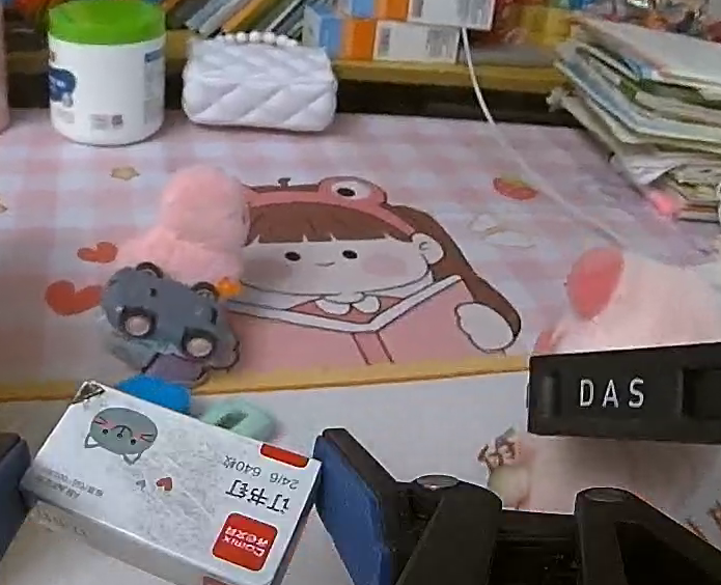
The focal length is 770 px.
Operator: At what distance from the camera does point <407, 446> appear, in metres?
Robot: 0.357 m
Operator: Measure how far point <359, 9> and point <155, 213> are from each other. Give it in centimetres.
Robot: 31.3 cm
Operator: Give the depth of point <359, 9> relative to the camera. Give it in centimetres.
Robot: 68.5 cm
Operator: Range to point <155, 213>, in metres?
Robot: 0.497 m
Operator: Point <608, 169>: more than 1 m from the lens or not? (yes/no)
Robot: no
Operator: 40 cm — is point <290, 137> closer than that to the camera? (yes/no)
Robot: no
